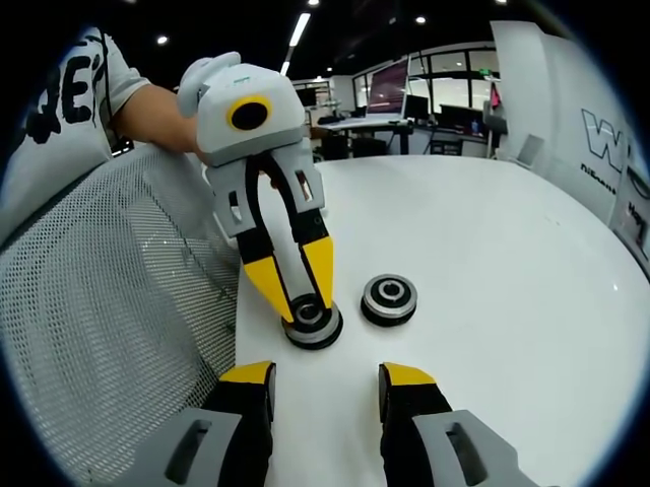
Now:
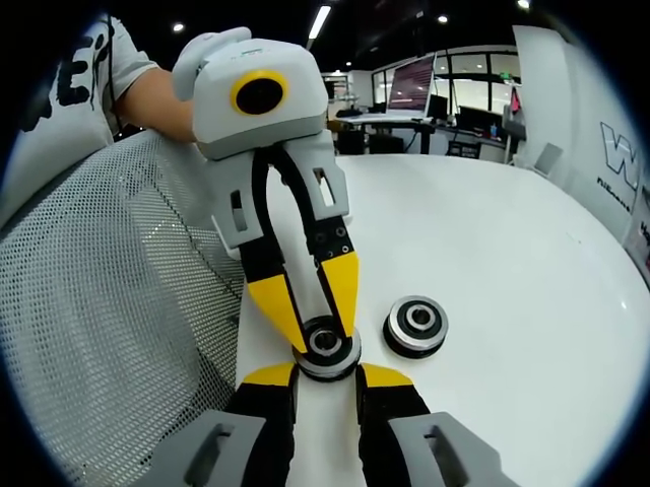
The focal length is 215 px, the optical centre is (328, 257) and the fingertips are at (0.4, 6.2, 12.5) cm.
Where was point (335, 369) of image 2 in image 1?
[318, 335]
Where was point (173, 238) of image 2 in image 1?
[169, 244]
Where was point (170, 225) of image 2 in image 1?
[166, 232]
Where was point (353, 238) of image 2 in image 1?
[328, 226]
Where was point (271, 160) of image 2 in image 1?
[261, 167]
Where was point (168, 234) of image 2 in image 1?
[165, 240]
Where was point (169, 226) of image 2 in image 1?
[165, 233]
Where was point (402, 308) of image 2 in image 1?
[375, 284]
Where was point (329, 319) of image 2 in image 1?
[312, 297]
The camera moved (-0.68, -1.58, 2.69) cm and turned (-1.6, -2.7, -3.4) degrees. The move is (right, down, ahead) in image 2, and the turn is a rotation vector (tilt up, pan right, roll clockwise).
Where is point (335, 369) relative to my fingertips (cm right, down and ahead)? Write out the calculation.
Same point in image 1: (318, 335)
Lens distortion: too large to triangulate
Estimated depth ≈ 11.0 cm
Right of the camera ≈ 0.4 cm
Down from the camera ≈ 6.3 cm
Offset = (right, down, depth) − fingertips = (0.4, 6.3, 11.0) − (0.4, 6.2, 12.5) = (0.0, 0.1, -1.5) cm
Between the fingers? yes
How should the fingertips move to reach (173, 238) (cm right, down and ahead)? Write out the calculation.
Same point in image 1: (169, 244)
Lens distortion: too large to triangulate
Estimated depth ≈ 16.0 cm
Right of the camera ≈ -14.2 cm
Down from the camera ≈ -1.7 cm
Offset = (right, down, depth) − fingertips = (-14.2, -1.7, 16.0) − (0.4, 6.2, 12.5) = (-14.6, -7.9, 3.5) cm
Between the fingers? no
